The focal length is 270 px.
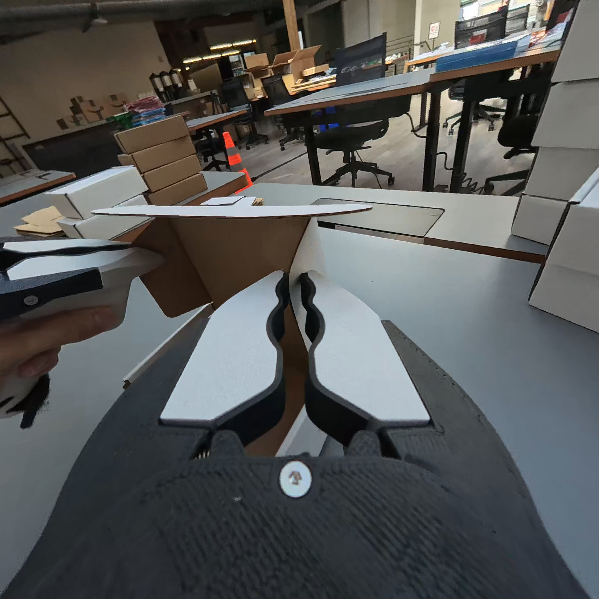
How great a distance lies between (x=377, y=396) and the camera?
70mm

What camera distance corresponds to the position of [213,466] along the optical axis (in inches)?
2.06

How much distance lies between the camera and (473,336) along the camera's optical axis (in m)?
0.252

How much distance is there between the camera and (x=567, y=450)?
0.176 meters

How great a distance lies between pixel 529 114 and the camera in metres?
1.600

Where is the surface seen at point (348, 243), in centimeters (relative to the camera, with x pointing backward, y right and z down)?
(-41.8, 7.6, -8.8)

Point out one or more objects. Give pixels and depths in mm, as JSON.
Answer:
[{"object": "box", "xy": [238, 257], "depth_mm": 199}, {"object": "orange cone", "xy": [233, 152], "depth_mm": 2188}]

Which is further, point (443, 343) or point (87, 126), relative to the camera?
point (87, 126)

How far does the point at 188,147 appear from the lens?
0.670m

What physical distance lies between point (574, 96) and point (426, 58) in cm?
393.0

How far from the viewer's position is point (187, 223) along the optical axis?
20.6cm

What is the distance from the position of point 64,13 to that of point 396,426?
7097mm

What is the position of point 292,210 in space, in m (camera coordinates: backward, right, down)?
(-0.132, -0.003, -0.044)

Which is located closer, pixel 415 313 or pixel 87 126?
pixel 415 313

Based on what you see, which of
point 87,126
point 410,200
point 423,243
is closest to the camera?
point 423,243

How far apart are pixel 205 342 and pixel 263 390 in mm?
27

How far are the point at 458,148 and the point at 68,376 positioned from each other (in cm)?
205.5

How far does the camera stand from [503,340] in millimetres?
243
